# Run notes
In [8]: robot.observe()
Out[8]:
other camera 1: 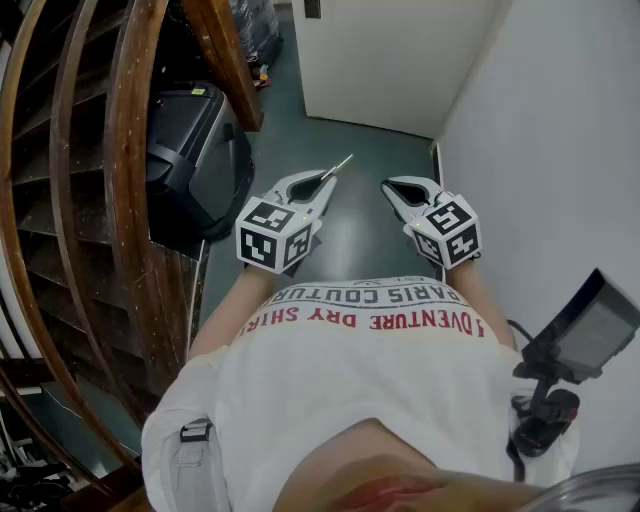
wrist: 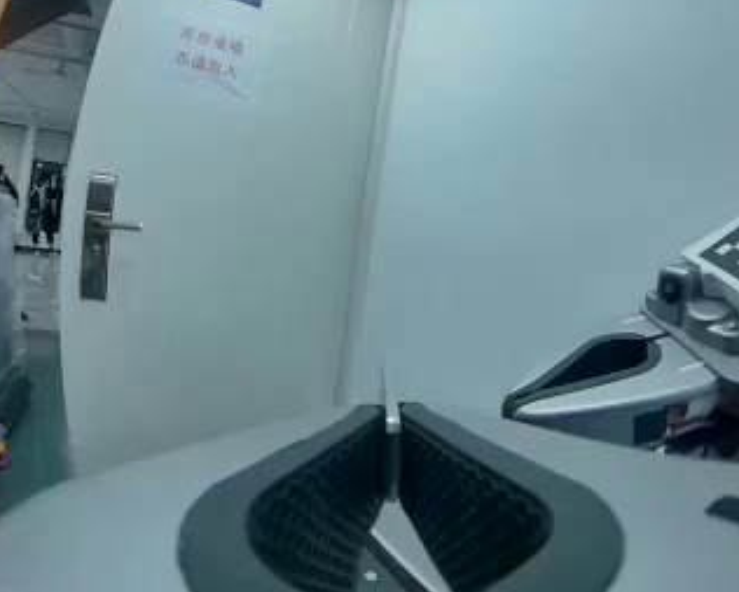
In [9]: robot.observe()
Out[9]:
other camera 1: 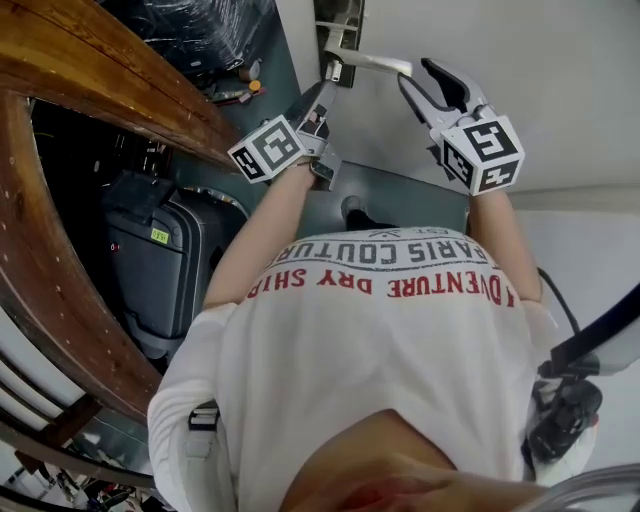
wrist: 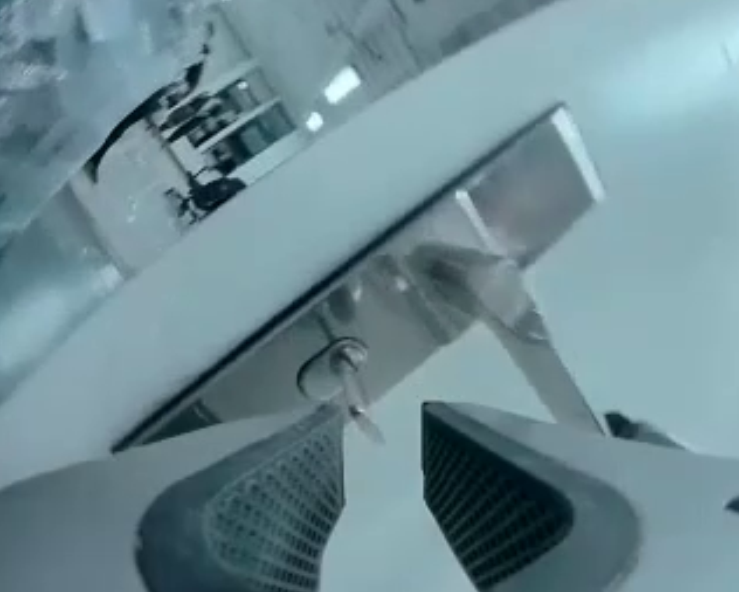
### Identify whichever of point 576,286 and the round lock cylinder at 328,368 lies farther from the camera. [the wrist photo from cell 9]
Point 576,286

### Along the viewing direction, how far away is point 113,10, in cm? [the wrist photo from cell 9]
43.3 cm

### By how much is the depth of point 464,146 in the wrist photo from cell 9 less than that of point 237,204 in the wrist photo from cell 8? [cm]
79.8 cm

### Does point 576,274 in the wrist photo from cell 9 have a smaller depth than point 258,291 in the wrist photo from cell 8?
Yep

